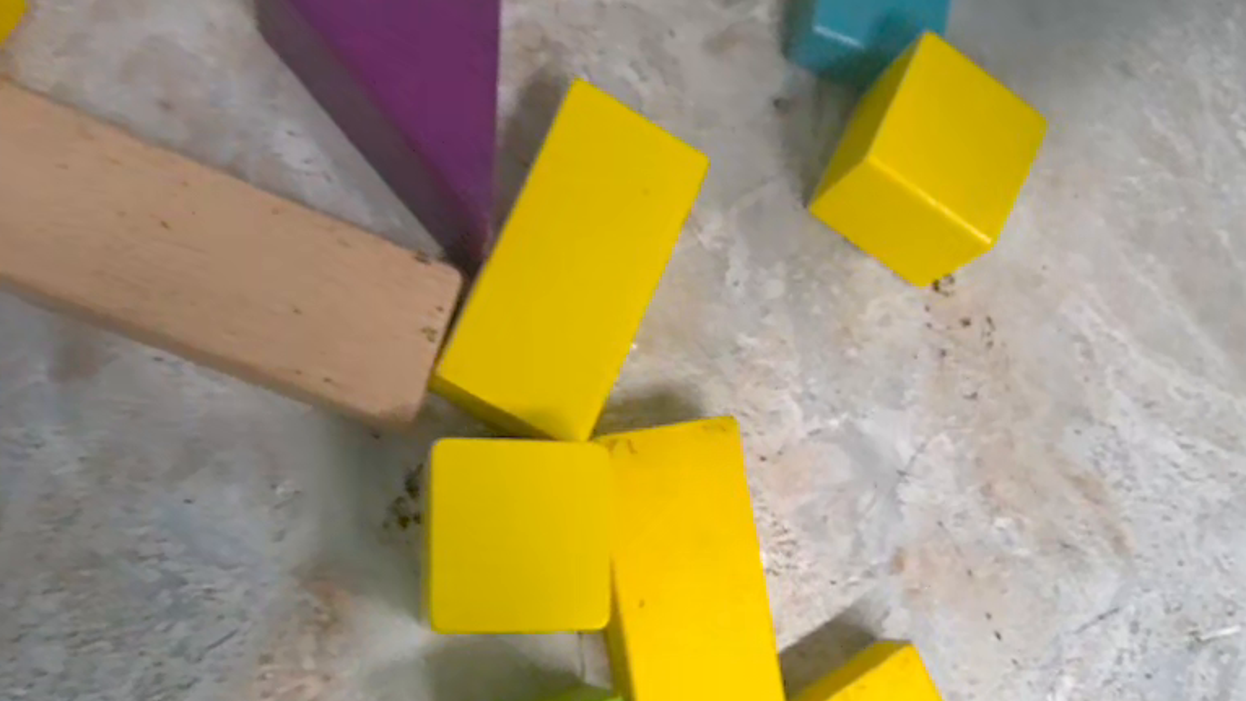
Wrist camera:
Q: If someone who confuses left with right were asked to point at the object on the left here, which would they point at, the small cube at (514, 534) or the tan bar at (163, 246)?
A: the small cube
Q: Which would a vertical shutter slit moving right-to-left across the frame expose first, the short bar at (570, 262) or the tan bar at (163, 246)?
A: the short bar
